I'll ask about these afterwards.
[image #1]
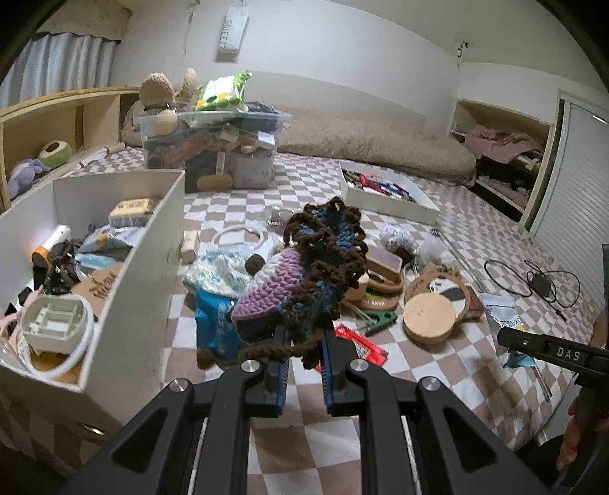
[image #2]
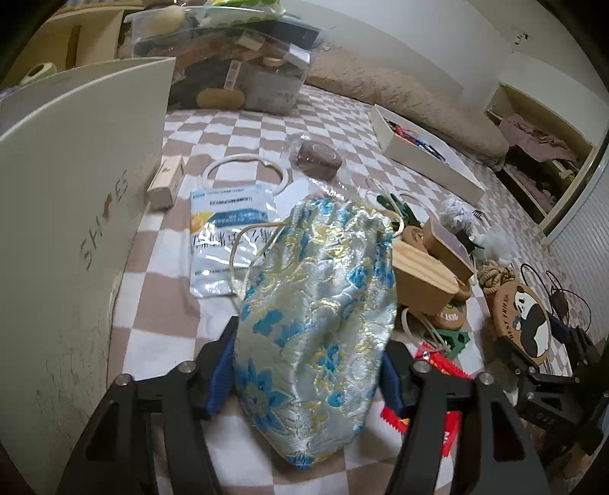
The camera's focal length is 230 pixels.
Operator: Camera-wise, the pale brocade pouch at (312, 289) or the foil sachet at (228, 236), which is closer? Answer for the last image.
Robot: the pale brocade pouch
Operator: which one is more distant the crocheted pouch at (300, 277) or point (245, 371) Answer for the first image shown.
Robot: the crocheted pouch at (300, 277)
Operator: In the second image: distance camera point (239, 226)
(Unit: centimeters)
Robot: 15.4cm
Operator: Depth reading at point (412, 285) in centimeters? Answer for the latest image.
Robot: 13.2cm
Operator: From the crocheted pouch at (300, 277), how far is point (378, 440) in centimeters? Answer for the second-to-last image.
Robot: 7.2cm
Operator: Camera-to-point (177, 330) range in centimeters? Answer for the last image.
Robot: 10.8cm
